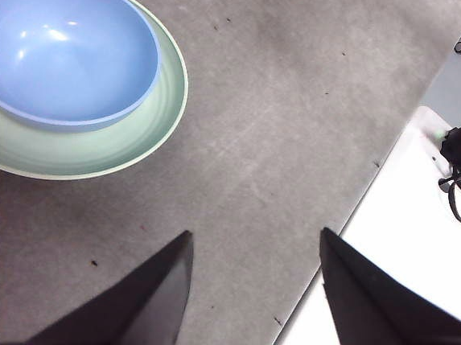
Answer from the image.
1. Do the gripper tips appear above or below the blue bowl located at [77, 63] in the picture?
Below.
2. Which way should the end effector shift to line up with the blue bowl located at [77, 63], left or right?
Left.
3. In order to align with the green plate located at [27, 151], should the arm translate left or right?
Left.
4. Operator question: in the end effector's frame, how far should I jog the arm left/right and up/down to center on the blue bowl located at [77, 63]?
15.4 centimetres left; 3.2 centimetres up.
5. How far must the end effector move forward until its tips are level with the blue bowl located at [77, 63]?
21.4 centimetres.
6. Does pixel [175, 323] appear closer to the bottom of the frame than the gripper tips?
Yes.
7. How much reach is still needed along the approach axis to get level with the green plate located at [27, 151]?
13.5 centimetres.
